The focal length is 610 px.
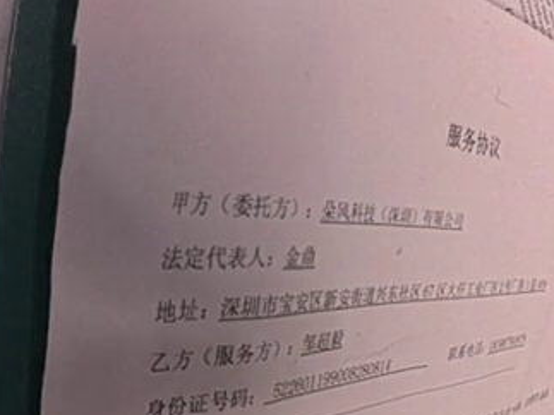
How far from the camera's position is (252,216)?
0.375 feet

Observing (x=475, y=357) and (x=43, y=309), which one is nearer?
(x=43, y=309)

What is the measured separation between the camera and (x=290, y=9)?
0.116m

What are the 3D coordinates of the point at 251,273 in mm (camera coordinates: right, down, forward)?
(-5, 13, 115)

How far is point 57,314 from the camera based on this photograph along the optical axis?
9.1cm

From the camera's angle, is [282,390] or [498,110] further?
[498,110]

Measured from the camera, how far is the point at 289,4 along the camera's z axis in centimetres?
11.6

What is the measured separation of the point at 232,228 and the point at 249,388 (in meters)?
0.033

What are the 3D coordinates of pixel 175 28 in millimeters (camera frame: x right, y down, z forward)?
(-17, -31, 101)

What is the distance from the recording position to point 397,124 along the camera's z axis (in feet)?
0.453

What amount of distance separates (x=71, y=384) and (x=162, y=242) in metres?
0.029

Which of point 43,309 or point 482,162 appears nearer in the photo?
point 43,309

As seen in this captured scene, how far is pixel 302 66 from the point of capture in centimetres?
11.9

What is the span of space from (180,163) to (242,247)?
0.067ft

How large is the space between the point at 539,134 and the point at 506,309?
0.057m

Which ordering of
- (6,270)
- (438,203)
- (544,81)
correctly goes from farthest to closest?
(544,81)
(438,203)
(6,270)

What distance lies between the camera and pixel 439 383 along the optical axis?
0.163 metres

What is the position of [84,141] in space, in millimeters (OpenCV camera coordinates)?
(-30, -11, 92)

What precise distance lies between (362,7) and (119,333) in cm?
8.5

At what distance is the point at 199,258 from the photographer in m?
0.108

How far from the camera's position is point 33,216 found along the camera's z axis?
0.087 m

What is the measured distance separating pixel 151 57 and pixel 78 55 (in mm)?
13

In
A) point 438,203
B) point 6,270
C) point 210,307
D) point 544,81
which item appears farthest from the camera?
point 544,81
